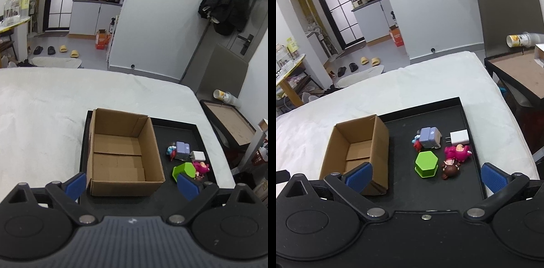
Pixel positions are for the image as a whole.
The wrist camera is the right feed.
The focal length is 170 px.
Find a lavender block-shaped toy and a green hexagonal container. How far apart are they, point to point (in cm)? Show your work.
Lavender block-shaped toy: at (428, 138), depth ≈ 43.0 cm
Green hexagonal container: at (426, 164), depth ≈ 37.3 cm
Gap across the image ≈ 5.5 cm
Depth gap = 43.0 - 37.3 = 5.7 cm
Distance = sqrt(gap across the image^2 + depth gap^2) = sqrt(5.5^2 + 5.7^2) = 7.9 cm
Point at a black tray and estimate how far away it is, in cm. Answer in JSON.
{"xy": [464, 111], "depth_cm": 47.7}
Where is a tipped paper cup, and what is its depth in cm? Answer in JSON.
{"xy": [519, 39], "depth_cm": 67.3}
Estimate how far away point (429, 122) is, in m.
0.52
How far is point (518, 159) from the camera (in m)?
0.36
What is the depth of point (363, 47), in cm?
272.6
